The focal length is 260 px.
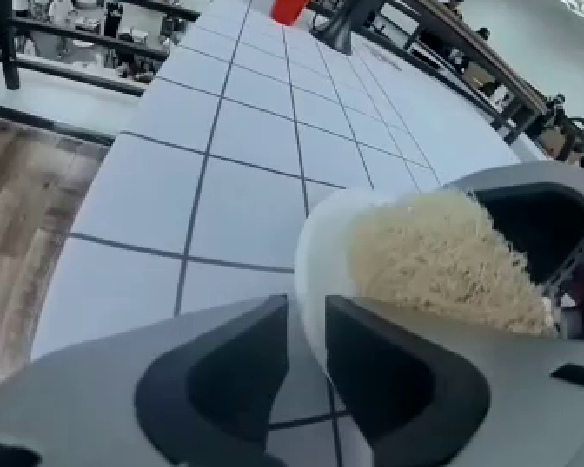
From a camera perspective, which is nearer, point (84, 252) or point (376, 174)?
point (84, 252)

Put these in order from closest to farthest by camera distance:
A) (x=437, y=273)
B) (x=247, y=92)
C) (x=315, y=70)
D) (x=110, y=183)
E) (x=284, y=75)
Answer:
(x=437, y=273) < (x=110, y=183) < (x=247, y=92) < (x=284, y=75) < (x=315, y=70)

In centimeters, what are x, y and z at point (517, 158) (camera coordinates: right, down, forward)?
(73.8, -20.7, 67.1)

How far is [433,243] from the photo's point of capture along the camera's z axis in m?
0.096

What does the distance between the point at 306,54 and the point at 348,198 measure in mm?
281

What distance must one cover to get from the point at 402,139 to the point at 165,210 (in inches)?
11.21

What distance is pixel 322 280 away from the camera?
143mm

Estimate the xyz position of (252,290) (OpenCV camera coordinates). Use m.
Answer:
(-0.018, 0.027, 0.126)

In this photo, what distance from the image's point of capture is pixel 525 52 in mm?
3255

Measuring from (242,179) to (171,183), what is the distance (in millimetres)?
42

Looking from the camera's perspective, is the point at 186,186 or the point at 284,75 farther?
the point at 284,75

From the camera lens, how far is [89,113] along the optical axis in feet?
2.664

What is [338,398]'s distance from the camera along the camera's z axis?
11.5 cm

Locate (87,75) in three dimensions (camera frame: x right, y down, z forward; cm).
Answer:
(-78.4, -54.3, 72.9)

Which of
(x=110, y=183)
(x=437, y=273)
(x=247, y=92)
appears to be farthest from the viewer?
(x=247, y=92)

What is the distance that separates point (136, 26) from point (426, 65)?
3963 millimetres

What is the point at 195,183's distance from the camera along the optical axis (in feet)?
0.461

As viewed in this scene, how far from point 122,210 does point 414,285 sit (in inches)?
5.09

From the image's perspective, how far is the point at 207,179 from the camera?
0.145 metres

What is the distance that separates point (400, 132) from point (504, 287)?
283 mm

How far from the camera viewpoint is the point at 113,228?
10.9cm

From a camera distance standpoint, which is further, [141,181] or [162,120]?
[162,120]

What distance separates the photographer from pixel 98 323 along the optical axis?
0.294 feet
